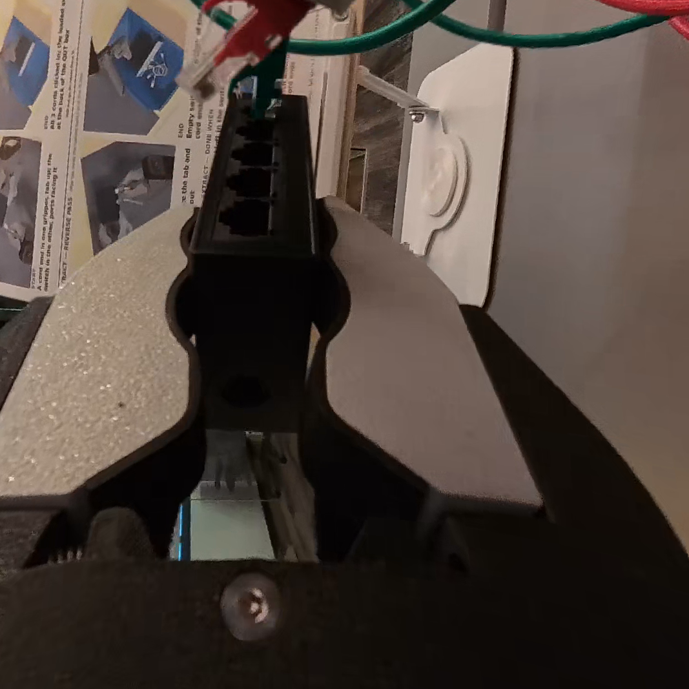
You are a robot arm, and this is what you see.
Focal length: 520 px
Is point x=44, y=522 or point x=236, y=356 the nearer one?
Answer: point x=44, y=522
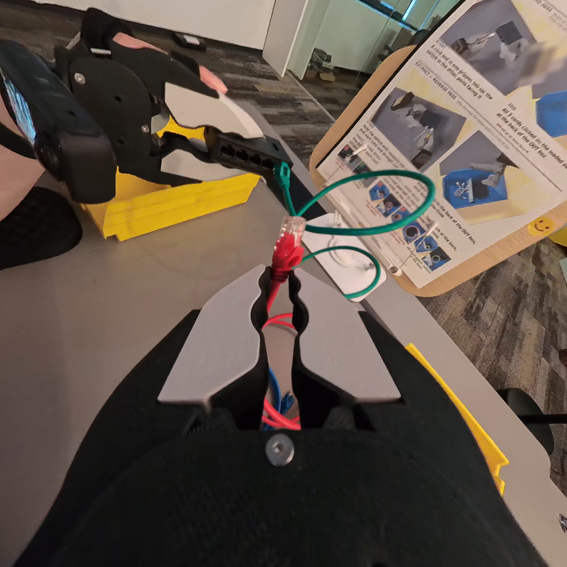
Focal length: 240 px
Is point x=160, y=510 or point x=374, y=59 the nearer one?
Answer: point x=160, y=510
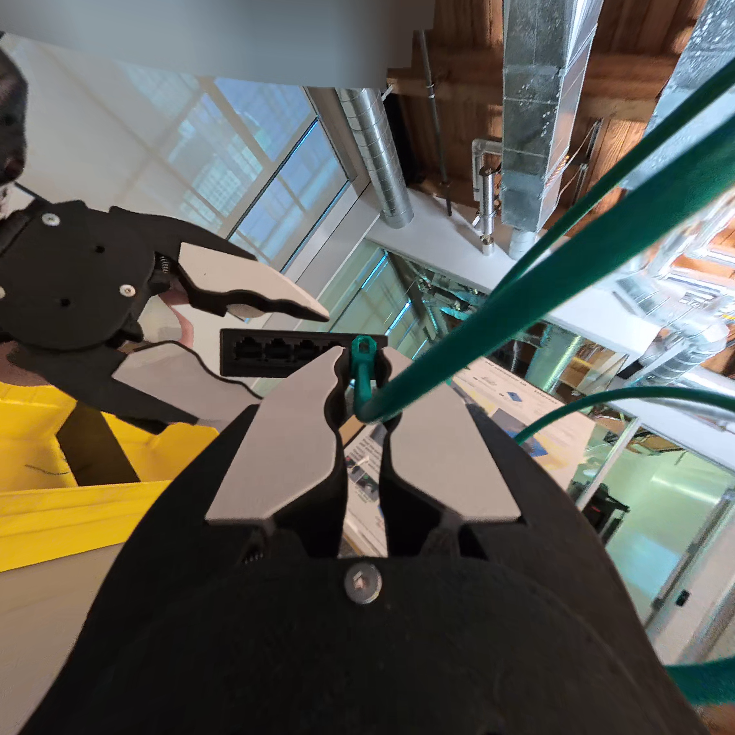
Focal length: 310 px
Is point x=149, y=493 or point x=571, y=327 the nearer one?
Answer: point x=149, y=493
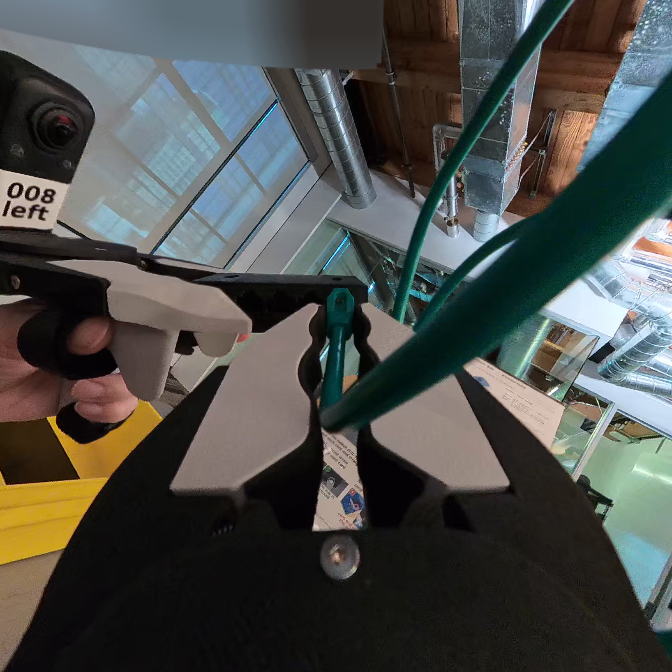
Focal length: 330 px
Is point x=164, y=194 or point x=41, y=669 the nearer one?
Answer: point x=41, y=669
